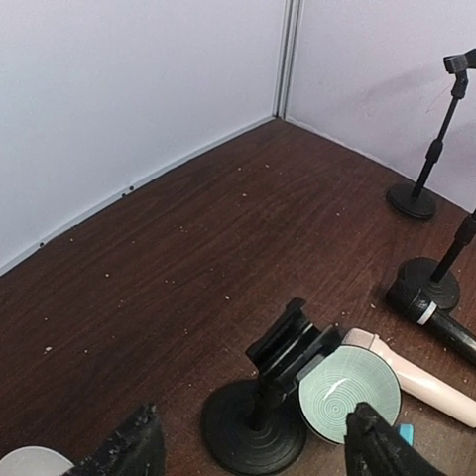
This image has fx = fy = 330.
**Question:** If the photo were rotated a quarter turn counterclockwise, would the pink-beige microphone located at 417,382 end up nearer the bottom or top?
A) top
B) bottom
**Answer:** A

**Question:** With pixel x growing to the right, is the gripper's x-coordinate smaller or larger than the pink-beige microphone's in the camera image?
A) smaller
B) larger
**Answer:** A

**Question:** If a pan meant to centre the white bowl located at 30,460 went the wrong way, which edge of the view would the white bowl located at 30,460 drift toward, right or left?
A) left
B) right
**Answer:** A

